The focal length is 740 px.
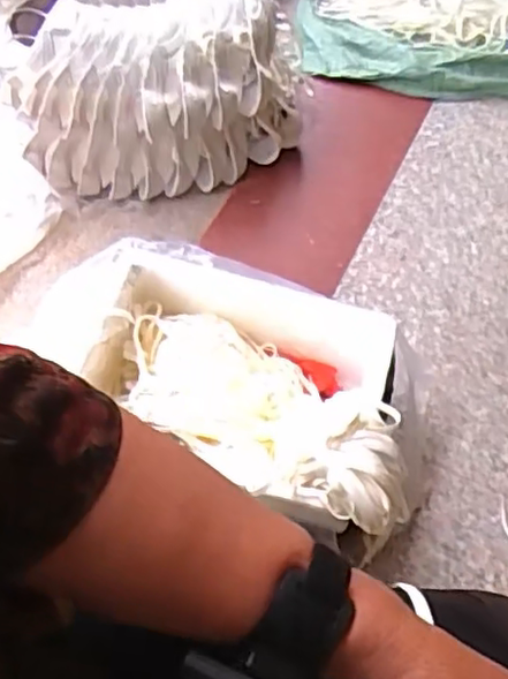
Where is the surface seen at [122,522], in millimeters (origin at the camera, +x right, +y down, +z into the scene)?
(-58, 81, 325)

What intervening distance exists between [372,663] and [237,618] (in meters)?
0.065

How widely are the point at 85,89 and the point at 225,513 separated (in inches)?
34.57

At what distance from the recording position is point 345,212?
112.7cm

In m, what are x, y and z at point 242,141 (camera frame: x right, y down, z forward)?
(-0.018, -0.311, 1.197)

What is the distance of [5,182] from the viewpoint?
1223 millimetres

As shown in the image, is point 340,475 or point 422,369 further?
point 422,369

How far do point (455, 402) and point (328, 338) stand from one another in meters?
0.223

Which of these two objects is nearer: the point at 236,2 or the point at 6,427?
the point at 6,427

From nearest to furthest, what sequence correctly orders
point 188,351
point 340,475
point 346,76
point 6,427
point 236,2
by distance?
1. point 6,427
2. point 340,475
3. point 188,351
4. point 236,2
5. point 346,76

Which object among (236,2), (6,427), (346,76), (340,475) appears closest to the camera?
(6,427)

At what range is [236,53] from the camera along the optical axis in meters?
1.077

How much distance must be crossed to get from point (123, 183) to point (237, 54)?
272mm

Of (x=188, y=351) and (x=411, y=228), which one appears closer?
(x=188, y=351)

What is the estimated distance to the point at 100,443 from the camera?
1.064 ft

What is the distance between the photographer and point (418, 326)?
1.045 meters

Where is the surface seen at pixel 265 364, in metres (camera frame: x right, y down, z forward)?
(0.014, 0.032, 0.887)

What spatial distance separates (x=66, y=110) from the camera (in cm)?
111.1

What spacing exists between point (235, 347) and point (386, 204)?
43.4cm

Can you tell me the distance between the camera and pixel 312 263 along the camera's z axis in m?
1.111

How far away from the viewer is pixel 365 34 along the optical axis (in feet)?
4.521

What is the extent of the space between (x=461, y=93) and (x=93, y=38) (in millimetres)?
632

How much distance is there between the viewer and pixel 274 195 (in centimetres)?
118.1
